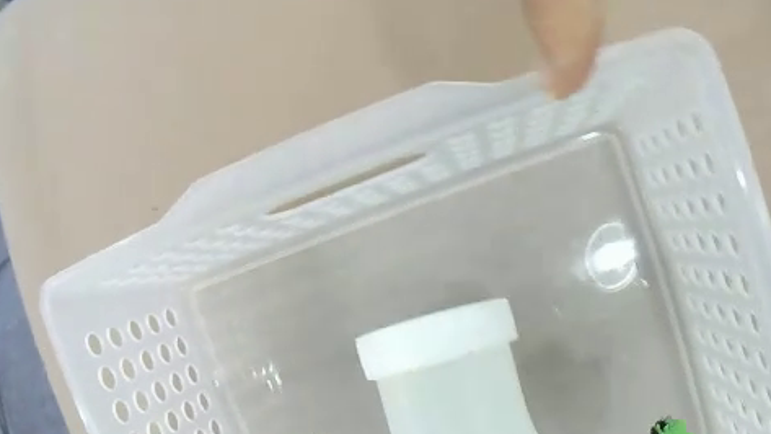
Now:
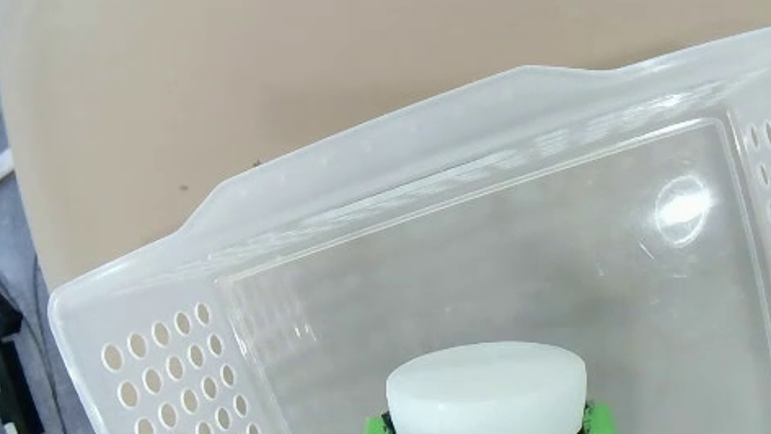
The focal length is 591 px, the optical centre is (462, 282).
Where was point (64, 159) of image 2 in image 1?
[45, 183]
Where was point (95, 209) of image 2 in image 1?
[72, 229]
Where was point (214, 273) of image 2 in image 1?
[180, 282]
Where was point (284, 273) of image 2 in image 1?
[242, 282]
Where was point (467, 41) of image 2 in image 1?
[400, 78]
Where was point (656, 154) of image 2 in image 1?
[562, 168]
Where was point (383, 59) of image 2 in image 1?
[329, 94]
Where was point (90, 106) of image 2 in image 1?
[71, 135]
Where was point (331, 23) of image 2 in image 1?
[286, 64]
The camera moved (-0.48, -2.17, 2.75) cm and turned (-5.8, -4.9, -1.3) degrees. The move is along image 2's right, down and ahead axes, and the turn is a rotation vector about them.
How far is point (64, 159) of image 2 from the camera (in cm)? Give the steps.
Same point in image 1: (45, 183)
Lens distortion: too large to triangulate
Depth ≈ 20.6 cm
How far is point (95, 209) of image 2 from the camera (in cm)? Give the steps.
Same point in image 1: (72, 229)
Lens distortion: too large to triangulate
Depth ≈ 20.9 cm
